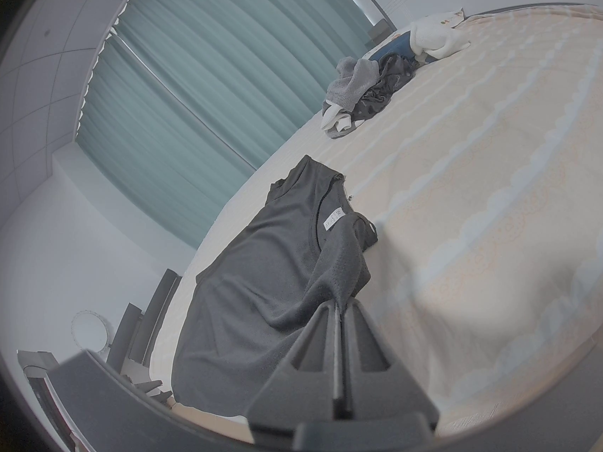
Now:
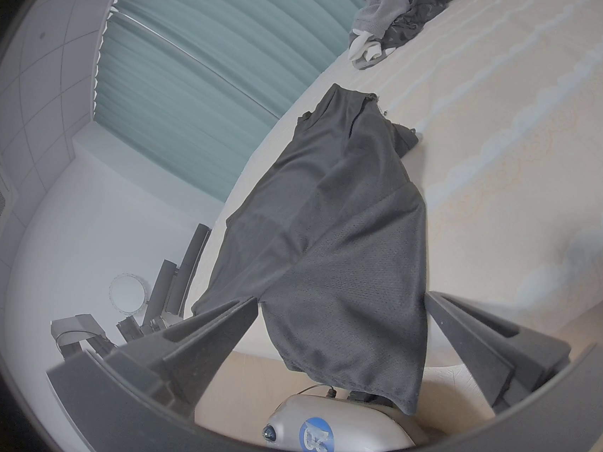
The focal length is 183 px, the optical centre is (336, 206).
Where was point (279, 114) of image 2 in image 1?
[256, 165]
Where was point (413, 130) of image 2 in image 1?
[373, 226]
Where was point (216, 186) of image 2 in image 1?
[187, 230]
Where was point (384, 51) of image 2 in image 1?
[354, 122]
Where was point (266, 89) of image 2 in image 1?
[245, 139]
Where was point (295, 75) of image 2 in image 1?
[273, 128]
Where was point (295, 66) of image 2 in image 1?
[274, 120]
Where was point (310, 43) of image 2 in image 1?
[289, 99]
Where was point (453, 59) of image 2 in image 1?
[414, 145]
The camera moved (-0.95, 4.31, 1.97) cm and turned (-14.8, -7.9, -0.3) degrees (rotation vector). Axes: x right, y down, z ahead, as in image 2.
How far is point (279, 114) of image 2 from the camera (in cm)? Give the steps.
In image 1: (256, 165)
Lens distortion: too large to triangulate
Estimated depth ~ 166.8 cm
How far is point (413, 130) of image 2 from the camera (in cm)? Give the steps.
In image 1: (373, 226)
Lens distortion: too large to triangulate
Estimated depth ~ 15.3 cm
